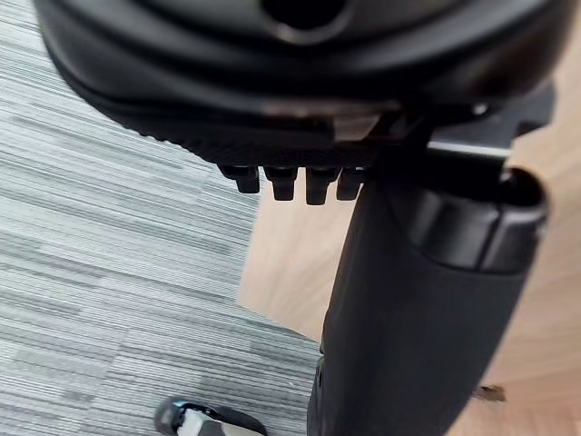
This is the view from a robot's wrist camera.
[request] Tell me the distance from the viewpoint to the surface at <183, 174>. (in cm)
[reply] I'd estimate 74.9 cm.
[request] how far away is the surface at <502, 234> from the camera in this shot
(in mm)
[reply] That's 38 mm.
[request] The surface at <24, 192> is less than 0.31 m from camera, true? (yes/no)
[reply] no
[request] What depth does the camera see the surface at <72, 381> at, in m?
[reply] 0.451 m.
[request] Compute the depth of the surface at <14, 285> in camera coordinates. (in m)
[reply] 0.499 m or so.
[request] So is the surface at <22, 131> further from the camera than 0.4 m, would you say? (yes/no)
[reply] yes
